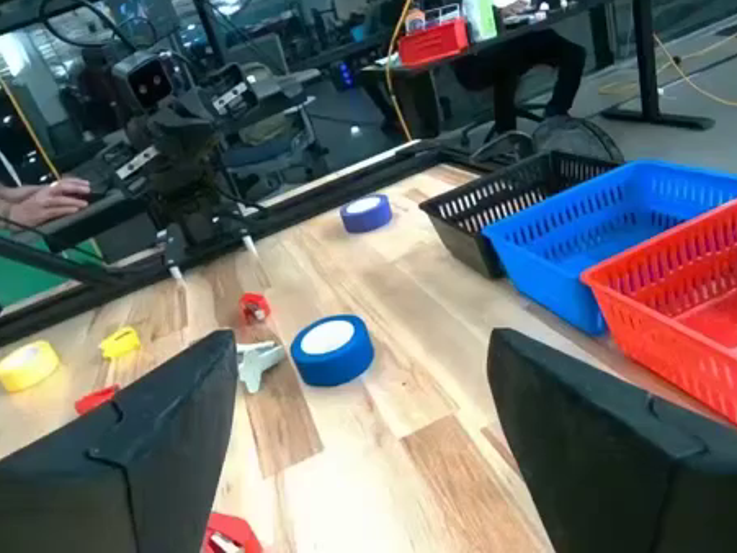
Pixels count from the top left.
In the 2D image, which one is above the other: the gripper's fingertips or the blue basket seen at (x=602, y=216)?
In the 2D image, the blue basket seen at (x=602, y=216) is above the gripper's fingertips.
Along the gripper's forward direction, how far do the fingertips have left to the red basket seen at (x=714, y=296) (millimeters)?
Estimated 210 mm.
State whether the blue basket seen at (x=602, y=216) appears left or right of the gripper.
It's right for the blue basket seen at (x=602, y=216).
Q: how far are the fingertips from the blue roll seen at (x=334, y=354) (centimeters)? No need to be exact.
Distance is 28 cm.
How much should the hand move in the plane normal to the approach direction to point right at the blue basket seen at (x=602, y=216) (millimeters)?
It's 215 mm right and 58 mm down in the gripper's frame.
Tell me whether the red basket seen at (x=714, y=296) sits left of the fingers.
nope
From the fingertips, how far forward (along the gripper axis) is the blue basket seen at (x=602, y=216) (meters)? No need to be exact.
0.31 m forward.
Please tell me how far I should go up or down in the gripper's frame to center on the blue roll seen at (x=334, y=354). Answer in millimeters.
In gripper coordinates, the vertical correction needed to align with the blue roll seen at (x=334, y=354) is 145 mm down.
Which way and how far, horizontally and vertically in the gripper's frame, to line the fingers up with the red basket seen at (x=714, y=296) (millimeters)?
The alignment correction needed for the red basket seen at (x=714, y=296) in the gripper's own frame is 241 mm right and 83 mm down.
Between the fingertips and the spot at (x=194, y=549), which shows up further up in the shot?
In the shot, the fingertips appear further up.
